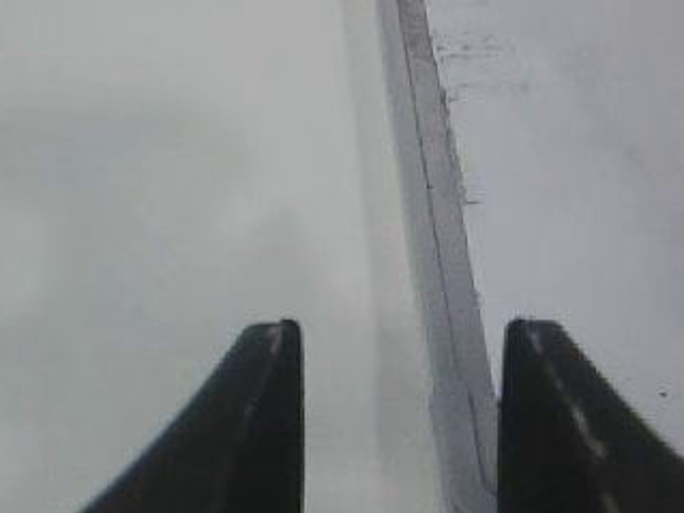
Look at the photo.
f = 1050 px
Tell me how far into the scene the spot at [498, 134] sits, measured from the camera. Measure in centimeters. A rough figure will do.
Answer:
about 38 cm
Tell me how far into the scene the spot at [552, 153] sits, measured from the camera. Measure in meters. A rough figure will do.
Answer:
about 0.38 m
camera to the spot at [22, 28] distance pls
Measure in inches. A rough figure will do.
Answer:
about 17 in
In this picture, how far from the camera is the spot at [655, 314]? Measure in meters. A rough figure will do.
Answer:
about 0.34 m
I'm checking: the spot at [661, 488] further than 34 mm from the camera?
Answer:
yes
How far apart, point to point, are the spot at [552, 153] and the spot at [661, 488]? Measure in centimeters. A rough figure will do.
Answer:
about 30 cm
